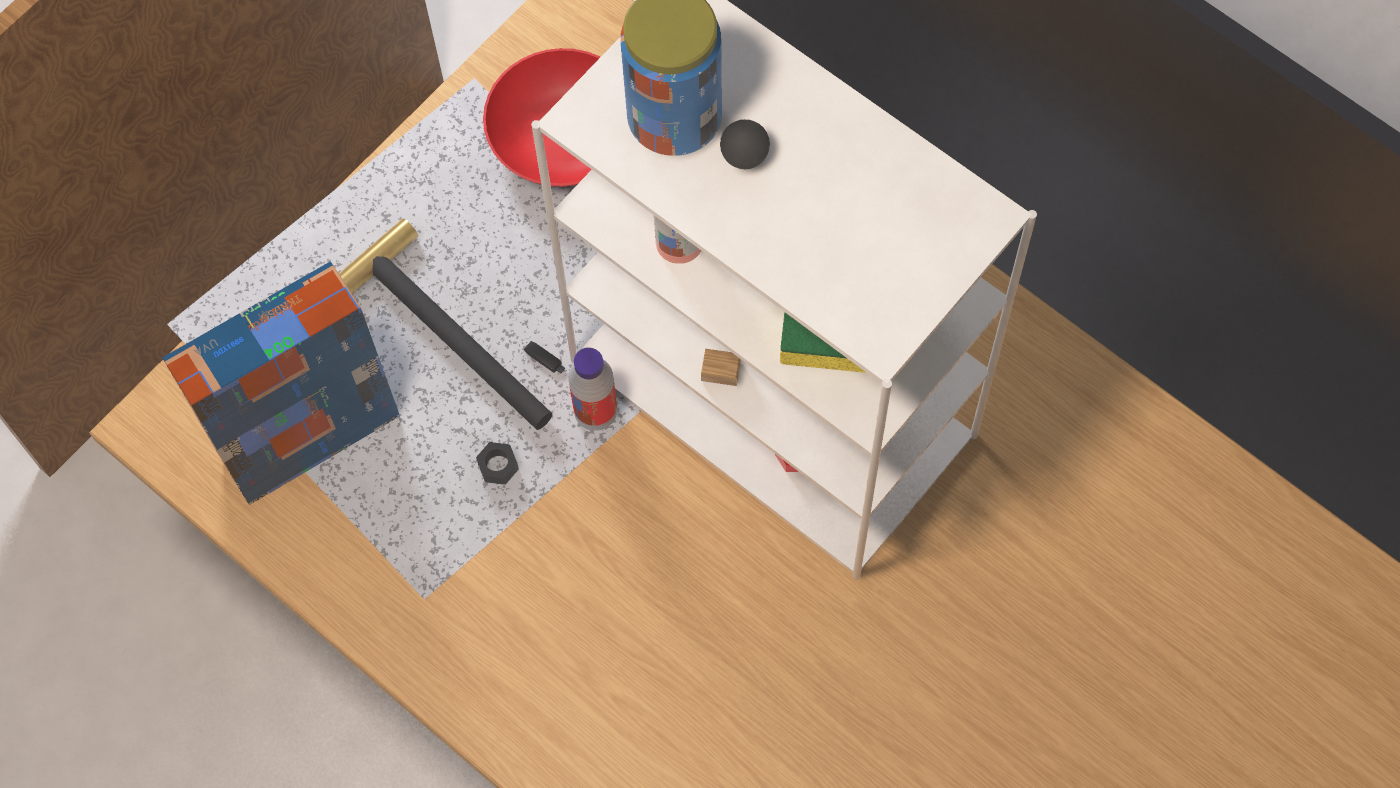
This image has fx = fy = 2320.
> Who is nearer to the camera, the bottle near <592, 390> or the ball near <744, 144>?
the ball
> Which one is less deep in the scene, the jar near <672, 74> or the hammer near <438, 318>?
the jar
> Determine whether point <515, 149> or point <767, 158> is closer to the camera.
point <767, 158>
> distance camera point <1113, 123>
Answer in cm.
239 cm
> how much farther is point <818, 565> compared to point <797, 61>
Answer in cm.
37 cm
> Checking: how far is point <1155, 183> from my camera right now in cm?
243 cm
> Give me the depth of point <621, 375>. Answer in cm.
250 cm
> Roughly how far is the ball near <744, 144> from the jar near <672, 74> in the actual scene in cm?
11 cm
